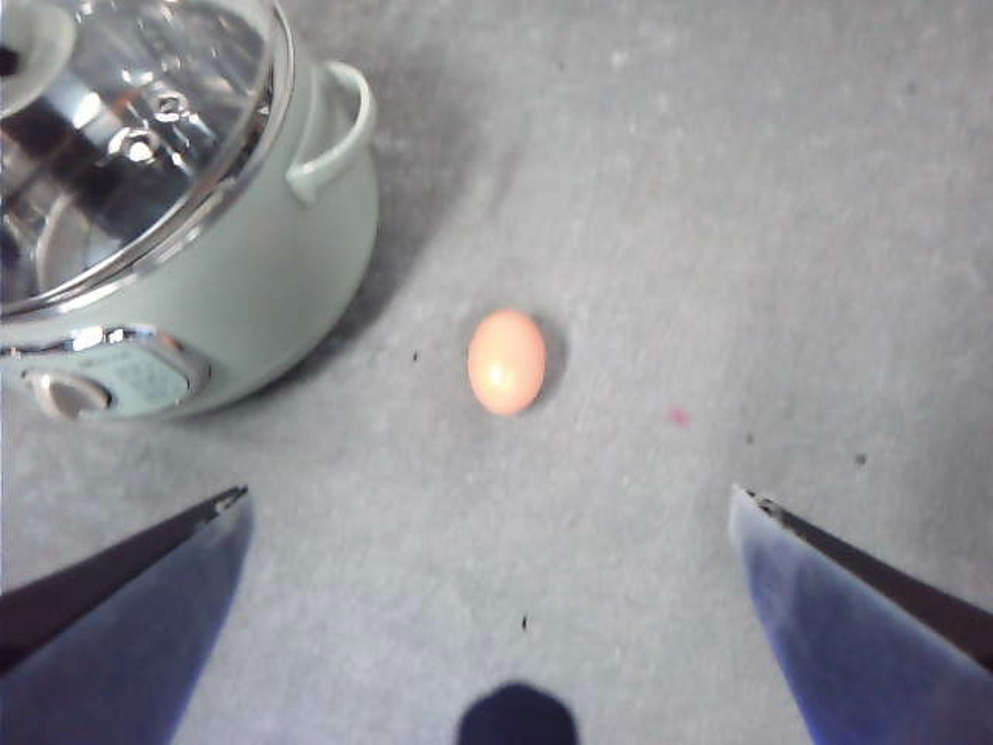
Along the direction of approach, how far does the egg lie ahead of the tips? Approximately 23.0 cm.
